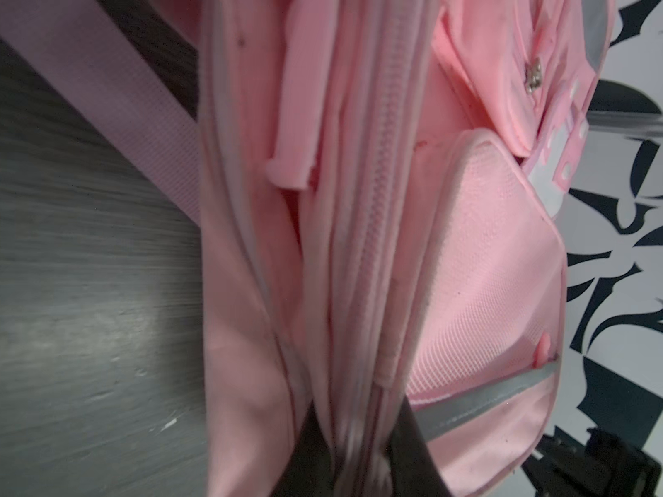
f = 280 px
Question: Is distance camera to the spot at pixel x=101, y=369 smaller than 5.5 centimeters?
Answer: no

